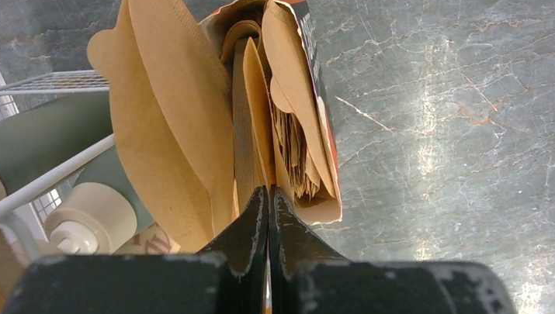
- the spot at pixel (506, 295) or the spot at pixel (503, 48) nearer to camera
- The spot at pixel (506, 295), I think.
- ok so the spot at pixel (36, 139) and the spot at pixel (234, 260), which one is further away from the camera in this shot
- The spot at pixel (36, 139) lies farther out.
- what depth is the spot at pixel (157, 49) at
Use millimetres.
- The camera is 137 mm from the spot at pixel (157, 49).
